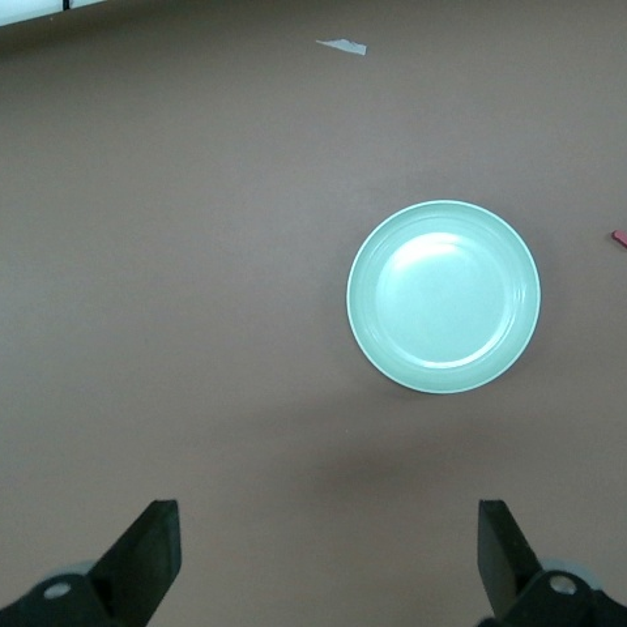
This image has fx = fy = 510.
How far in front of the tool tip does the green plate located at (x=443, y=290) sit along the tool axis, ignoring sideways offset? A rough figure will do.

Around 15 inches.

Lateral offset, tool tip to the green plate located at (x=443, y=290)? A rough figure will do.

Right: 4 inches.

